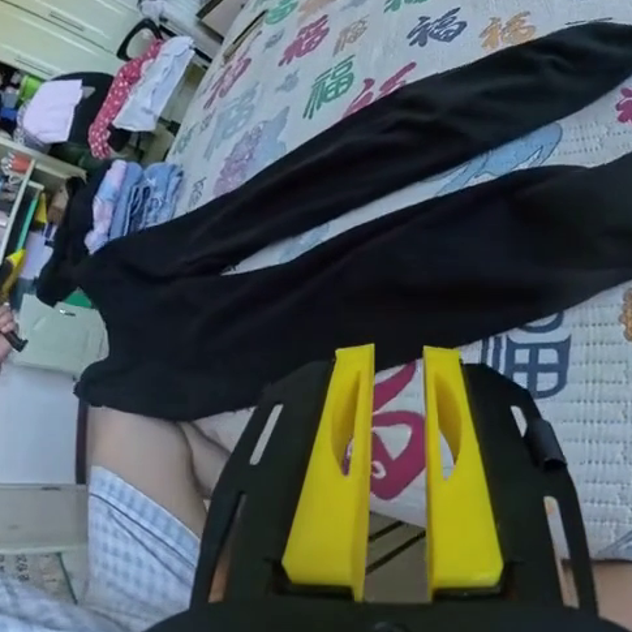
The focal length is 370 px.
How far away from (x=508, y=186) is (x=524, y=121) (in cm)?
6.5

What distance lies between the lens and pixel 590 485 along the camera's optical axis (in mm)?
157

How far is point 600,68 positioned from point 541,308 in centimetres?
21.0

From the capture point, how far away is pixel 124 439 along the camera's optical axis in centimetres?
46.9

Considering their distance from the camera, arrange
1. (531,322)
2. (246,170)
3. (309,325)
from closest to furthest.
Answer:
(531,322) < (309,325) < (246,170)

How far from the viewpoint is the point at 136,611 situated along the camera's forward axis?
0.296m

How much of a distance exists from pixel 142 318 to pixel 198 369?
16.8 cm

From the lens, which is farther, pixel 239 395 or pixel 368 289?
pixel 239 395

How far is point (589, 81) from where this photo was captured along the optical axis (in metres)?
0.200

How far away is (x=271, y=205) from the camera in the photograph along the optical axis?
1.380ft

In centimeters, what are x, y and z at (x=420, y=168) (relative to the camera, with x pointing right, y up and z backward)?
(8.6, 13.0, -30.0)

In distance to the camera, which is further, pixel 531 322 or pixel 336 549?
pixel 531 322

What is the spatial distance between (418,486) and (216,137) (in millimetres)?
687

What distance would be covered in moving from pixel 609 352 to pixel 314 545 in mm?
210

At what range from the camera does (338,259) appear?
0.327m

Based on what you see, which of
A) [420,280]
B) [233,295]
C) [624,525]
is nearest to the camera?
[624,525]

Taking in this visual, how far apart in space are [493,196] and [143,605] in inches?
20.30

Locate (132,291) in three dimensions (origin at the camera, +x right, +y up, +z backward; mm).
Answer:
(-300, 45, -573)

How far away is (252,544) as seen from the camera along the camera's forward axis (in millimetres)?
62

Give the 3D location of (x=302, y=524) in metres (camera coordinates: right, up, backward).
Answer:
(-0.004, -0.040, -0.065)

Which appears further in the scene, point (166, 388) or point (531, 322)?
point (166, 388)

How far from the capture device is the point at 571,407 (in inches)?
7.08

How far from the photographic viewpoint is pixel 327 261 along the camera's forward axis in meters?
0.334
